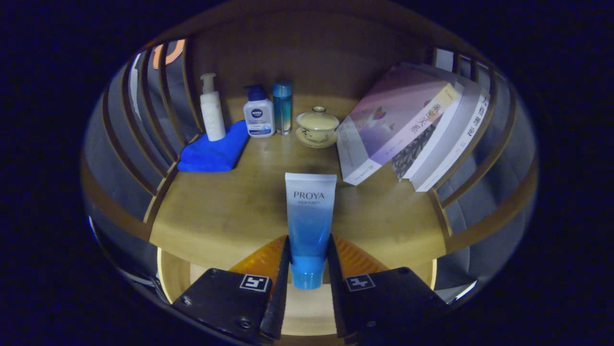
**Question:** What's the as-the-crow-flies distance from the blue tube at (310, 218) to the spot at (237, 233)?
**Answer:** approx 11.8 centimetres

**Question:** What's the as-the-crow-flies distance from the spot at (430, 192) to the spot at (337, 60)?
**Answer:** approx 34.3 centimetres

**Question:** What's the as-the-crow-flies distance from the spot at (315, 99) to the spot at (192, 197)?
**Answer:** approx 31.8 centimetres

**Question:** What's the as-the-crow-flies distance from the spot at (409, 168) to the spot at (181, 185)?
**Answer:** approx 41.2 centimetres

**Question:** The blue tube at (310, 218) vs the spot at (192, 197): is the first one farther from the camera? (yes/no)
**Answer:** No

